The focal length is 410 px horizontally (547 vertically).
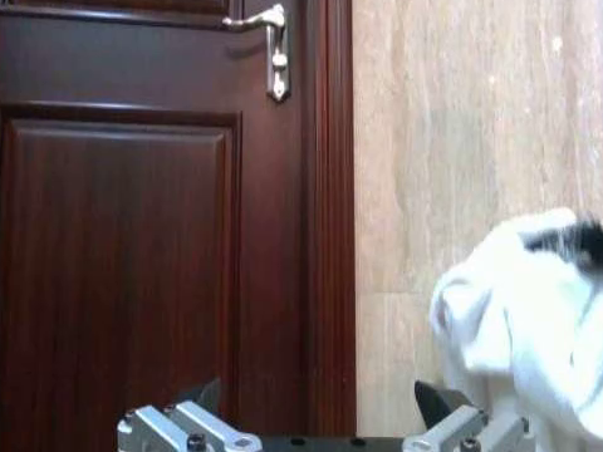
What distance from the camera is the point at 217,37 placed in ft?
2.699

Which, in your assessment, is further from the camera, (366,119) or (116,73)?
(116,73)

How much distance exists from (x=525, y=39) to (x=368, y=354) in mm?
540

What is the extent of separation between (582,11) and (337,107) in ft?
1.719

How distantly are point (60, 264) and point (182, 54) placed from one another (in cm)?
37.3

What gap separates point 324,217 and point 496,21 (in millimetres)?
445

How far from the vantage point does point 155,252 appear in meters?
0.759

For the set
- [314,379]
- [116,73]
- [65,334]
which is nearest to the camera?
[314,379]

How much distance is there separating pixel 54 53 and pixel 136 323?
0.413 m

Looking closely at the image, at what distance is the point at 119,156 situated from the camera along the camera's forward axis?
2.533 feet

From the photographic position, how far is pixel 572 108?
78.5 centimetres

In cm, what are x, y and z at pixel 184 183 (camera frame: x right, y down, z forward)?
(-22.2, -5.9, 78.0)

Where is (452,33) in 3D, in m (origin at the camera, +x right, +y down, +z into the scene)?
(0.280, -0.266, 0.771)

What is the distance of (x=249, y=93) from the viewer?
81.6cm

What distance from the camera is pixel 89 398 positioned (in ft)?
2.356

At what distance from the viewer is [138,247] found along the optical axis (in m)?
0.757

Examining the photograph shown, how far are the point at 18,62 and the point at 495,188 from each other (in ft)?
2.944

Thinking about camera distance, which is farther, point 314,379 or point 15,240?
point 15,240

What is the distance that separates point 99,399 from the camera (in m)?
0.720

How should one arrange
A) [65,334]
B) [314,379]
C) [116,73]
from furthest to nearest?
[116,73] > [65,334] > [314,379]

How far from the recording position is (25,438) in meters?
0.698

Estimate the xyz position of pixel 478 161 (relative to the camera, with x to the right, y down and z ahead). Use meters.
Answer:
(0.319, -0.087, 0.745)

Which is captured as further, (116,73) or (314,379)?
(116,73)
